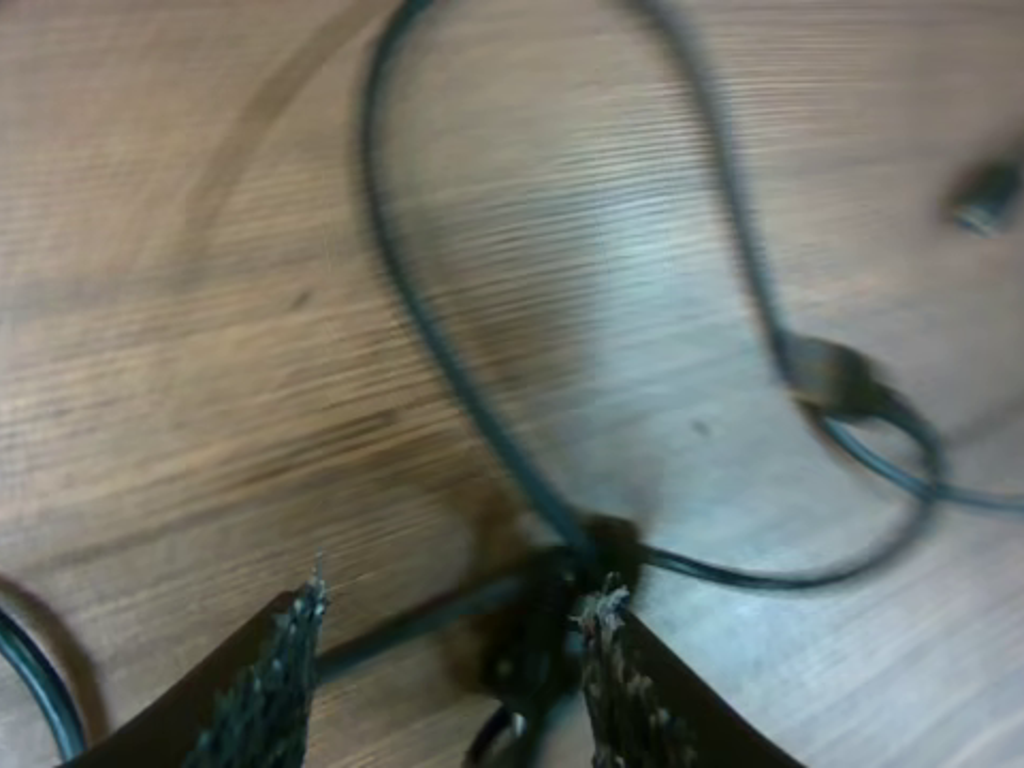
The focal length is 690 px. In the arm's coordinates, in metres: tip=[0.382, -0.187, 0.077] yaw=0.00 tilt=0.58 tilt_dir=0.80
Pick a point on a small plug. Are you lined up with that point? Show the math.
Small plug: at (986, 199)
Where the gripper would land: (309, 499)
Offset right in the picture ≈ 0.290 m
Offset up in the picture ≈ 0.107 m
Picture right, in the arm's axes = (cos(yaw), sin(yaw)) = (cos(0.00), sin(0.00)) = (1.000, 0.000)
Picture up, in the arm's axes = (-sin(yaw), cos(yaw)) = (0.000, 1.000)
Move = offset right * picture right + offset up * picture up = 0.290 * (1.000, 0.000) + 0.107 * (0.000, 1.000) = (0.290, 0.107) m
Target = tip + move = (0.382, -0.187) + (0.290, 0.107) = (0.672, -0.080) m
Length of the move = sqrt(0.290^2 + 0.107^2) = 0.309 m
Lined up (within 0.02 m)? 0.309 >= 0.02, so no
